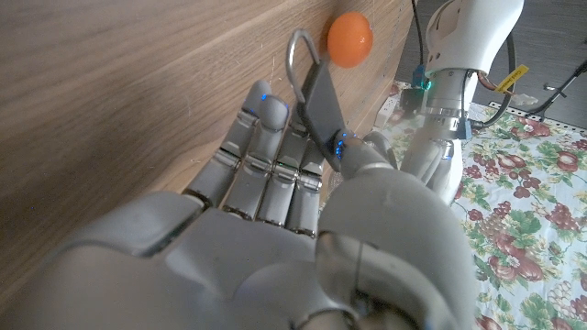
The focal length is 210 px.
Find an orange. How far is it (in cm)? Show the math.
Position in the image: (349, 38)
Edges: (326, 39), (372, 39)
Span in pixels = 372 − 326 = 46 px
True span ≈ 6.9 cm
Depth = focal length × true span / span in pixels = 210 × 6.9 / 46 = 31.5 cm
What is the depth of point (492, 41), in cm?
24.7
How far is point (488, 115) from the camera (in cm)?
91.5
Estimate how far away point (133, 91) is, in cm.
15.5
